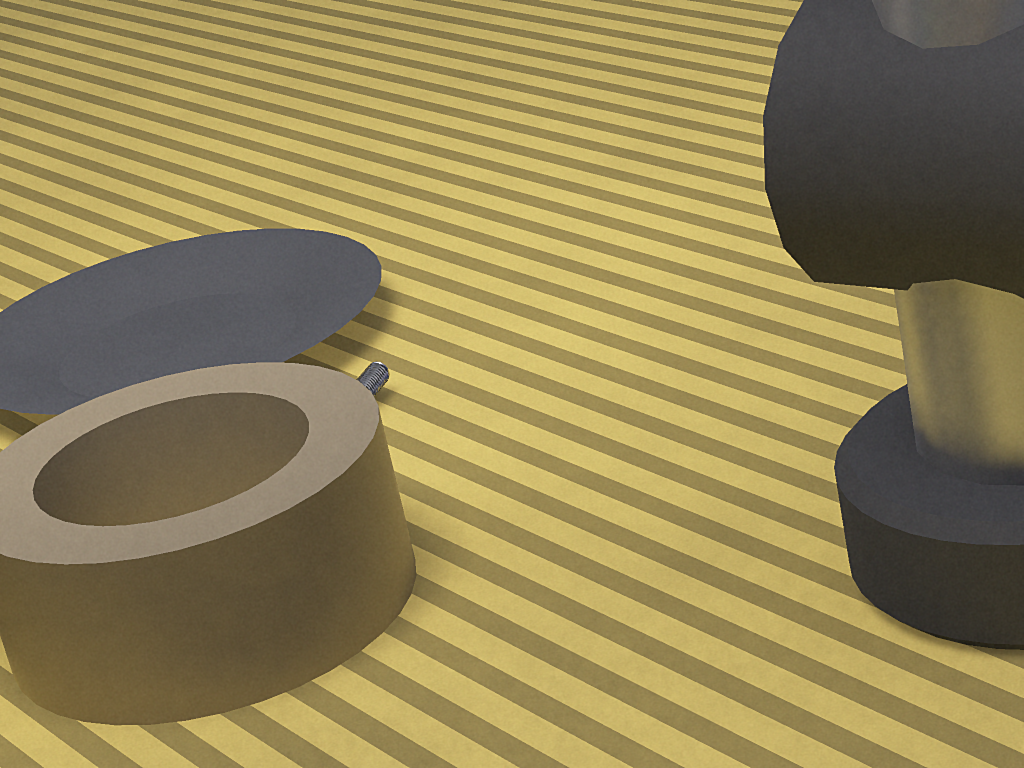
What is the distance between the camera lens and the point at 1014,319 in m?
0.568

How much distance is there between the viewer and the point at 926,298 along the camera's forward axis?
0.579m

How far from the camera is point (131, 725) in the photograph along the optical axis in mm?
636

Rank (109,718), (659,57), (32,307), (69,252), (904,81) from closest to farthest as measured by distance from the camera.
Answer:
(904,81) < (109,718) < (32,307) < (69,252) < (659,57)

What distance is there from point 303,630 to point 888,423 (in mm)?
158

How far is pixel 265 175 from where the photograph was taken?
102.1cm

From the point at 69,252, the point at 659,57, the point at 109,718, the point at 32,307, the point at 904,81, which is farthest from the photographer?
the point at 659,57

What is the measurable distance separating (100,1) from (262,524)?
0.786 metres

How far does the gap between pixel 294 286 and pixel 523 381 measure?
0.129 metres

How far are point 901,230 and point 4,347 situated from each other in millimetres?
403

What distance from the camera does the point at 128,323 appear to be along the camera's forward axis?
886 millimetres

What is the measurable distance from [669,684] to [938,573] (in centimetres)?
7.1

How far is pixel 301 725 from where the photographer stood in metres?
0.620

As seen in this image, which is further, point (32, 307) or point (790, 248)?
point (32, 307)

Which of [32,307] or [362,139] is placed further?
[362,139]

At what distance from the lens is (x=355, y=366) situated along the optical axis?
2.693ft

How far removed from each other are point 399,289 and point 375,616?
244 mm

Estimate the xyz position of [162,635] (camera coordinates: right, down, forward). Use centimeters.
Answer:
(-8.8, 6.3, 62.3)

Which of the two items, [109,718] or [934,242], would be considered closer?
[934,242]

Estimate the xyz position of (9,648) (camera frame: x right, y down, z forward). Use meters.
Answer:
(-0.133, 0.070, 0.657)

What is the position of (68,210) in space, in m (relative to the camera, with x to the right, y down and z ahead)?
(-0.184, -0.072, 1.030)

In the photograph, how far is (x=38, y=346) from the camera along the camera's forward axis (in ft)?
2.852

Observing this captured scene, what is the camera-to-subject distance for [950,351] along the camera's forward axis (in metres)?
0.580
